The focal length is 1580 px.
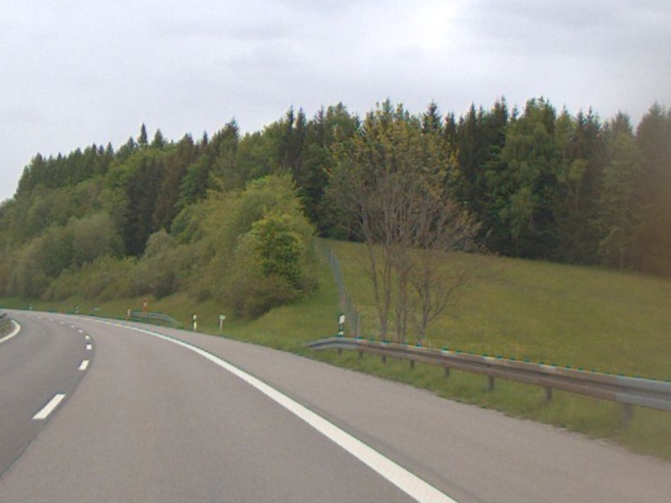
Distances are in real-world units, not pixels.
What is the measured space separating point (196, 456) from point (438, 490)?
381cm

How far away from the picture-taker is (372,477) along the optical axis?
14.6 metres

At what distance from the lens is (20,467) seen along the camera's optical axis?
15.1 meters

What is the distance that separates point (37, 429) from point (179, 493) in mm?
6883

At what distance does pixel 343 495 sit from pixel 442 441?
570 centimetres

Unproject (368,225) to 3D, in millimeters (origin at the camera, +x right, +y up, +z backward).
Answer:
(1266, 1008, -63612)

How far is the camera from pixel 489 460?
16409 millimetres

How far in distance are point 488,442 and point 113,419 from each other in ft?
19.1

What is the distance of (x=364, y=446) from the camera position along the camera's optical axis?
17.9 m

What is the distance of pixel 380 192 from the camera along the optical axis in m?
60.6

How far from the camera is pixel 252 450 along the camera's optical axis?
1719cm

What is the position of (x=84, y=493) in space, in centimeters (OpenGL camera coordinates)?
(-209, -193, -1308)

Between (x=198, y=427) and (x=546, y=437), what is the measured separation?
14.7ft

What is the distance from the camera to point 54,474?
14.6m

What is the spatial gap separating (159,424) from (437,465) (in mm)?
6208

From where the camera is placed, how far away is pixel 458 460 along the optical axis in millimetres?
16426

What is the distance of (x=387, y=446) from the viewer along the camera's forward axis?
1779cm

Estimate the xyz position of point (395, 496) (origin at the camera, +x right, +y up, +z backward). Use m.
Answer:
(0.49, -1.93, -13.07)
